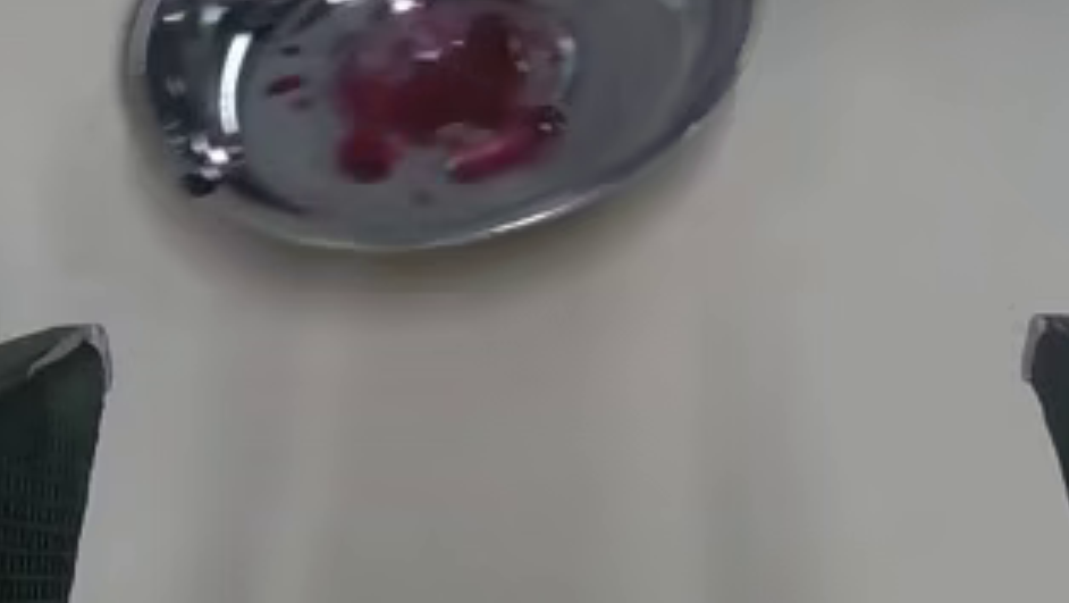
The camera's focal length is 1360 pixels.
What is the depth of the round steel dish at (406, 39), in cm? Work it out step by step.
Physical span ≈ 13.2 cm
Endpoints: (128, 68), (751, 5)
Apparent span = √((751 − 128)² + (68 − 5)²) = 626 px
Depth = focal length × physical span / apparent span = 1360 × 13.2 / 626 = 28.7 cm
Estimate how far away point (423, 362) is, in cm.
25.8
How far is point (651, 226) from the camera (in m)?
0.270
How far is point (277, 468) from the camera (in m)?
0.248
